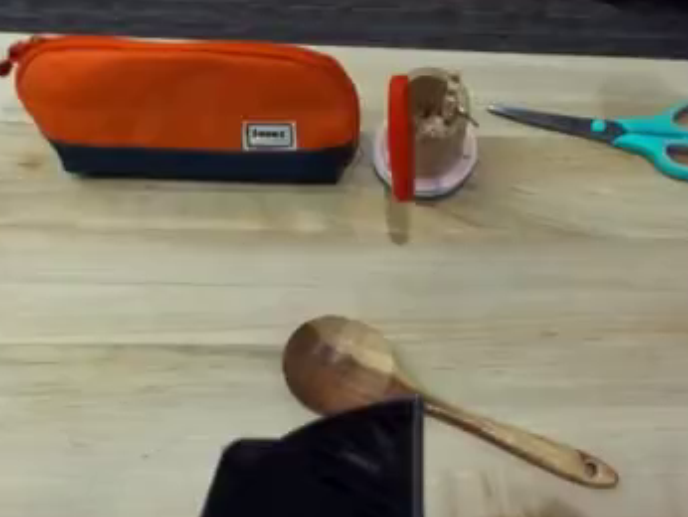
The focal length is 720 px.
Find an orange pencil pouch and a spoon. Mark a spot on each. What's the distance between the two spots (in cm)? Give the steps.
Orange pencil pouch: at (183, 108), depth ≈ 50.0 cm
Spoon: at (442, 410), depth ≈ 49.8 cm
Gap in the image plane ≈ 27.4 cm
Depth gap = 50.0 - 49.8 = 0.2 cm
Total distance = √(gap in the image plane² + depth gap²) = √(27.4² + 0.2²) = 27.4 cm
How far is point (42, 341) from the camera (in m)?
0.50
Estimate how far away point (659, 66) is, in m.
0.64
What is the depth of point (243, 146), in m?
0.53
